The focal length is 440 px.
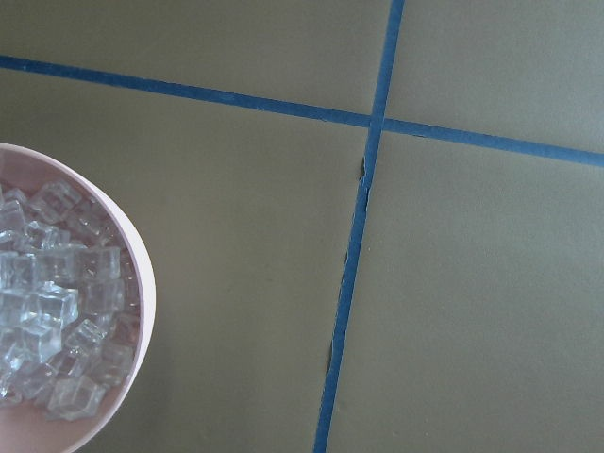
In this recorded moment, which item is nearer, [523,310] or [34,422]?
[34,422]

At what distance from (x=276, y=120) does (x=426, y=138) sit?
4.75 inches

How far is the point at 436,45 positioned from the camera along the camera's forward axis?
0.349m

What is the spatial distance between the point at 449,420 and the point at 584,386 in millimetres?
112

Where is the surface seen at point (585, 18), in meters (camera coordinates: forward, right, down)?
(0.347, 0.226, -0.166)

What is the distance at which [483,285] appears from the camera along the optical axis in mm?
351

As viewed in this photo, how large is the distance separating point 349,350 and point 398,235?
101 millimetres

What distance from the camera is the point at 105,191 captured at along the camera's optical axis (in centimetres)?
35.5

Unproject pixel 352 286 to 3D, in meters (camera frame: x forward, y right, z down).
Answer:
(0.352, 0.040, 0.050)

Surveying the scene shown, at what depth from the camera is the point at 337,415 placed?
0.353 meters

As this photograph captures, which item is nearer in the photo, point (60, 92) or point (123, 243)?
point (123, 243)

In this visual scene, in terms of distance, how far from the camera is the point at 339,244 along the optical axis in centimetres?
35.2

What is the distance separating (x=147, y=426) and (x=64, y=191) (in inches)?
7.82

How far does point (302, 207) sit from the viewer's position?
352 millimetres

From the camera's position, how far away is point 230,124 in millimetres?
353

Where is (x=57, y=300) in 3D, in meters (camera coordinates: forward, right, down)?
(0.294, -0.166, 0.051)

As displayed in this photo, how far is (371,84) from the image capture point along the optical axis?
350 millimetres

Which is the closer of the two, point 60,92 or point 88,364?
point 88,364

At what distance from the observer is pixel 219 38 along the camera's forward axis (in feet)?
1.157

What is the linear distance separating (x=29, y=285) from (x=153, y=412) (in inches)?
5.62

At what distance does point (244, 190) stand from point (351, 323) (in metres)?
0.138
